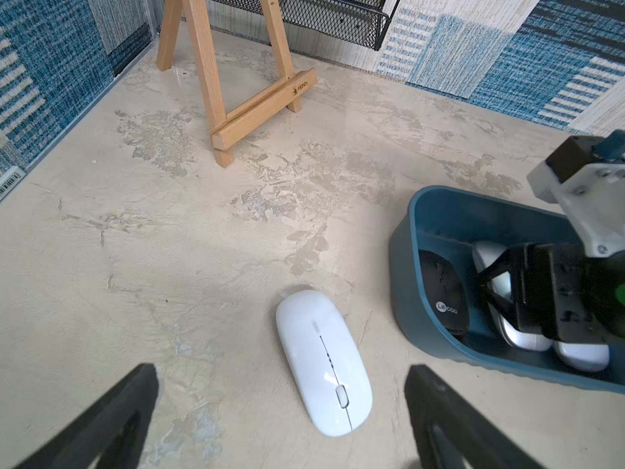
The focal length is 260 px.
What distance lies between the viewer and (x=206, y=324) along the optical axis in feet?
0.753

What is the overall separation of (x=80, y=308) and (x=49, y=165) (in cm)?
17.0

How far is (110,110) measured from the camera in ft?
1.041

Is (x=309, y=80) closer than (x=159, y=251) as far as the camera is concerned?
No

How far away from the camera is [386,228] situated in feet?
1.094

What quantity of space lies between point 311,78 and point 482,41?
0.338 metres

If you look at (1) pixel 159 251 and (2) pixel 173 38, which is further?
(2) pixel 173 38

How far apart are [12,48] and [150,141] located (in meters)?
0.167

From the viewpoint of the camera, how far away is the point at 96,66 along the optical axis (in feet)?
1.224

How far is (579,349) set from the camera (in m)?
0.288

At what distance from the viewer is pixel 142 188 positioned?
276mm

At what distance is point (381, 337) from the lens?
26.7 centimetres

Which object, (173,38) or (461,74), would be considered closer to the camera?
(173,38)

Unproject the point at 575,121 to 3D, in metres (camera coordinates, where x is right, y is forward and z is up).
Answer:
(0.512, 0.571, 0.209)

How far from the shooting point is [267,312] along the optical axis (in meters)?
0.249

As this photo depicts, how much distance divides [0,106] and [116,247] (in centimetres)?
22.1

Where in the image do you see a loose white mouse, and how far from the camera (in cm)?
(324, 361), 21.4 cm

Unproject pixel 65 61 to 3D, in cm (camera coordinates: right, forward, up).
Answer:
(-34.1, 32.0, 22.4)
